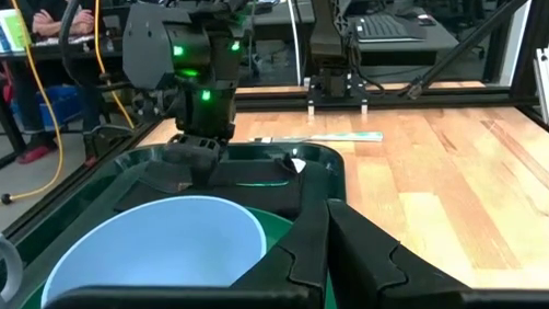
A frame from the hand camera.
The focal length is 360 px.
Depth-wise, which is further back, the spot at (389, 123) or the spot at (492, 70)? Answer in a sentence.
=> Ranking the spot at (389, 123) and the spot at (492, 70) by depth, the farther comes out as the spot at (492, 70).
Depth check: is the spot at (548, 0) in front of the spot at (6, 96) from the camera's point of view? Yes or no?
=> yes
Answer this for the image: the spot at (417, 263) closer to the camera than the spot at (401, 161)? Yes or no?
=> yes
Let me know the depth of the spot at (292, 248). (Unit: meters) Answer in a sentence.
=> Judging by eye, the spot at (292, 248) is 0.073 m from the camera.
